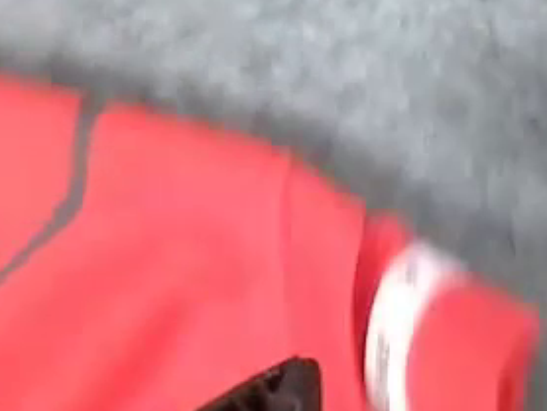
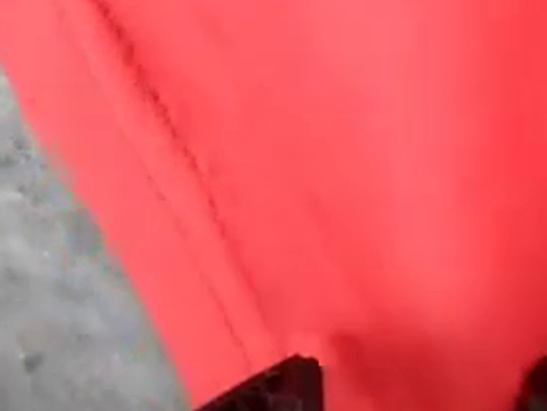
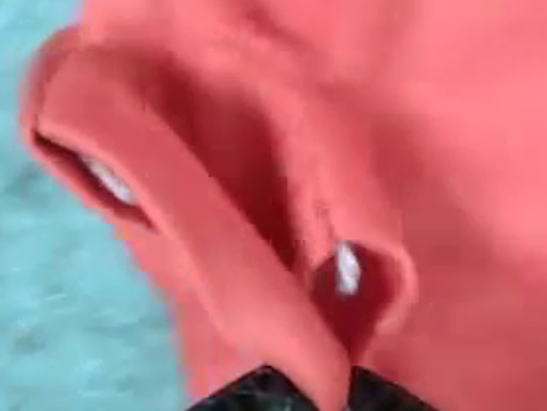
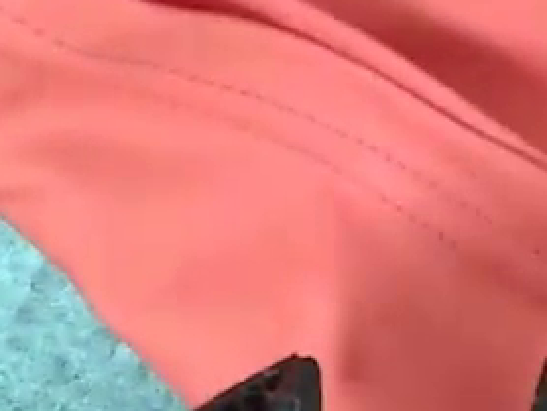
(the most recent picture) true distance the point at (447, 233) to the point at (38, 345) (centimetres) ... 8
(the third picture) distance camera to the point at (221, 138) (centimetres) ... 14
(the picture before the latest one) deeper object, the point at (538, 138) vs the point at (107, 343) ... point at (107, 343)
